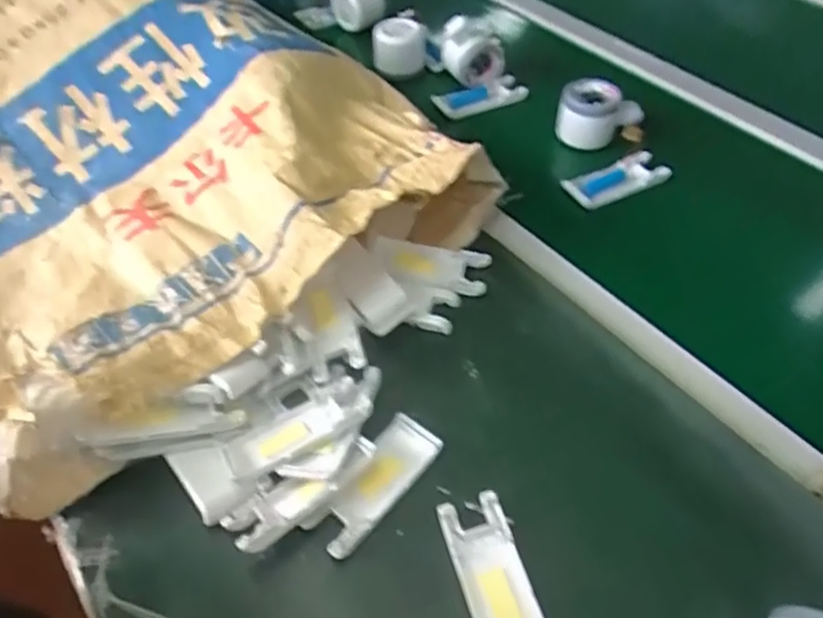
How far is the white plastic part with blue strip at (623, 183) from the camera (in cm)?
64.8
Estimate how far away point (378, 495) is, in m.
0.426
